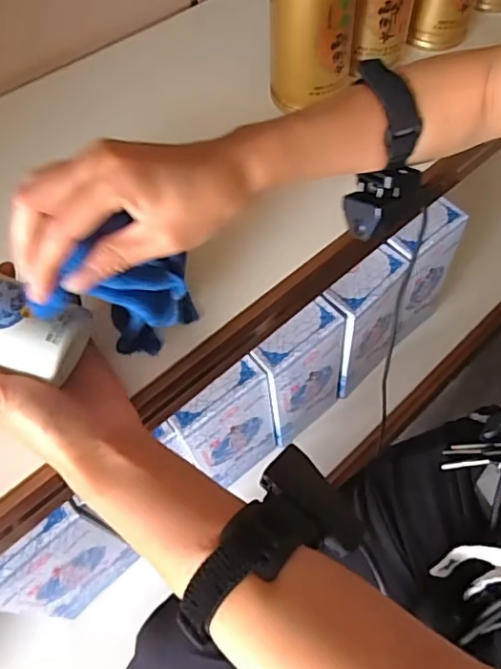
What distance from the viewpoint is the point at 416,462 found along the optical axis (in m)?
0.518

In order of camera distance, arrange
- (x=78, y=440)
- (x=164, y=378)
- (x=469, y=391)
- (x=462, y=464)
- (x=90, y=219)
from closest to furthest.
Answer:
(x=90, y=219), (x=78, y=440), (x=164, y=378), (x=462, y=464), (x=469, y=391)

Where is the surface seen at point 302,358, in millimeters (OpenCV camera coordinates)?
(66, 28, 680)

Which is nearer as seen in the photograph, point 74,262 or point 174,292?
point 74,262

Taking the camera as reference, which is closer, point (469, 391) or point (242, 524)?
point (242, 524)

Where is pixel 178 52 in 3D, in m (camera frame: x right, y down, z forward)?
(-0.082, -0.328, 0.614)

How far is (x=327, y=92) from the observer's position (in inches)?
18.94

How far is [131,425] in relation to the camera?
1.165ft

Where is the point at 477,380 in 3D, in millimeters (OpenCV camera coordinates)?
(472, 93, 1099)

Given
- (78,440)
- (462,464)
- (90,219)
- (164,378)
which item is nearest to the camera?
(90,219)

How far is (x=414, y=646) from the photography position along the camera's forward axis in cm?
25.9

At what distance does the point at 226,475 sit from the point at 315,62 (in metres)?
0.592

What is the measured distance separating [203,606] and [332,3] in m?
0.424

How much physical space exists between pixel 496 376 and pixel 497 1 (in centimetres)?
74.4

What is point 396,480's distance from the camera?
1.683 ft

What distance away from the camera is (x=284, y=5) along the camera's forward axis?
16.50 inches

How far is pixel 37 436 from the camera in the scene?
0.331m

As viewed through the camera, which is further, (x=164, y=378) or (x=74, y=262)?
(x=164, y=378)

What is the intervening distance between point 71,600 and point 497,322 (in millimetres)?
856

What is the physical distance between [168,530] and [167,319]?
133 millimetres

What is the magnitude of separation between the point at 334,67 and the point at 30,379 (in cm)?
35.5

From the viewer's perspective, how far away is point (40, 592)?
65.2 centimetres

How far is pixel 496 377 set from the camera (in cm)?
109.5
